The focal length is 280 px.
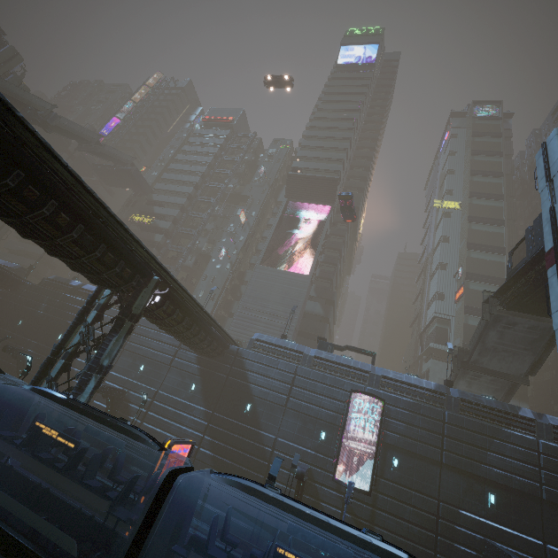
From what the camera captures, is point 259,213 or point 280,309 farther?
point 259,213

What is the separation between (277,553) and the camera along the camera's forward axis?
21.5ft

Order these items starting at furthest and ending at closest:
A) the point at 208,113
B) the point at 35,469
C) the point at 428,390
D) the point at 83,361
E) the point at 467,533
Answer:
the point at 208,113 > the point at 83,361 > the point at 428,390 > the point at 467,533 > the point at 35,469

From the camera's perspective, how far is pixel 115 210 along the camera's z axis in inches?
2721

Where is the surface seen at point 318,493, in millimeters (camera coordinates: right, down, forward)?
(2881, 15716, 20766)

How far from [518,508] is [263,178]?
183ft

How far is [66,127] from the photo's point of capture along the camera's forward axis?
4164 cm

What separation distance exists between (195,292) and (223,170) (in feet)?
90.5

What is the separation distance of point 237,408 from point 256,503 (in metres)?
6.81

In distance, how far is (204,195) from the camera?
192 ft

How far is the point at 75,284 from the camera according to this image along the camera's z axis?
3579cm

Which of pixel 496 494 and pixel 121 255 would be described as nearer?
pixel 121 255

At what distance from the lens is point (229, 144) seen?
62983 mm

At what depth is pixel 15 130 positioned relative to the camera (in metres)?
9.04

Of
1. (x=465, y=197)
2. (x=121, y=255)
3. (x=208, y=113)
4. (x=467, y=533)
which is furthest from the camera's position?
(x=208, y=113)

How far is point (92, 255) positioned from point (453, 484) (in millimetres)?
26720

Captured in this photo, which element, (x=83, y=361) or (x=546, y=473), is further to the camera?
(x=83, y=361)

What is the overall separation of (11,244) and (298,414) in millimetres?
70415

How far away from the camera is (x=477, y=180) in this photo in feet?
178

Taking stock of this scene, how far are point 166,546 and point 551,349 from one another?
98.9ft

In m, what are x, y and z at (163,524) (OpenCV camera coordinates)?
(-3.03, 6.43, 7.41)

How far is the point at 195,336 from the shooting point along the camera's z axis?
864 inches

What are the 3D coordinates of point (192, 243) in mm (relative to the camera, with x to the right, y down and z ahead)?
(-15084, -6281, 49416)
